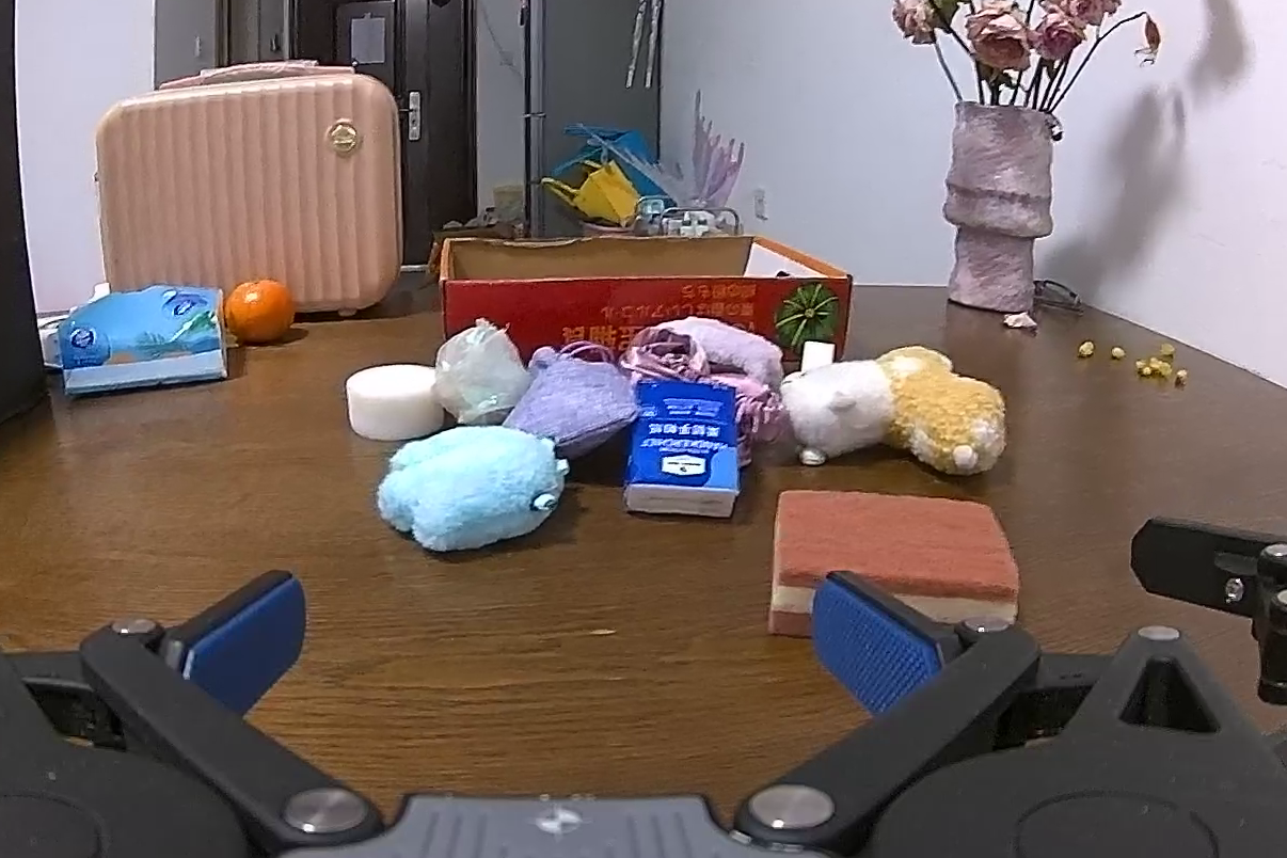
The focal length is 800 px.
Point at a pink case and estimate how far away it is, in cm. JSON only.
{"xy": [247, 187], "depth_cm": 69.6}
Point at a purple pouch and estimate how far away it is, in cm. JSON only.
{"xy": [572, 400], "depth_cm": 41.7}
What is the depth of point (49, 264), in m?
2.634
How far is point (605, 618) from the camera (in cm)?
30.5
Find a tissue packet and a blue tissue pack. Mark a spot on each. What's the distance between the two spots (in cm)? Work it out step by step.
Tissue packet: at (145, 336), depth ~ 54.1 cm
Blue tissue pack: at (684, 448), depth ~ 38.3 cm
Difference across the image ~ 37.7 cm
Depth difference = 54.1 - 38.3 = 15.8 cm
Straight-line distance = sqrt(difference across the image**2 + depth difference**2) = sqrt(37.7**2 + 15.8**2) = 40.9 cm
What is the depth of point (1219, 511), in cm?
35.5
